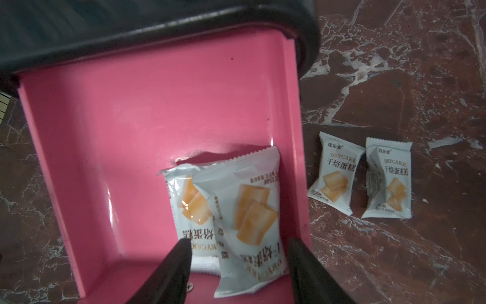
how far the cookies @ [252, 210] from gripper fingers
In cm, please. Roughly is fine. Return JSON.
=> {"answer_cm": 2}
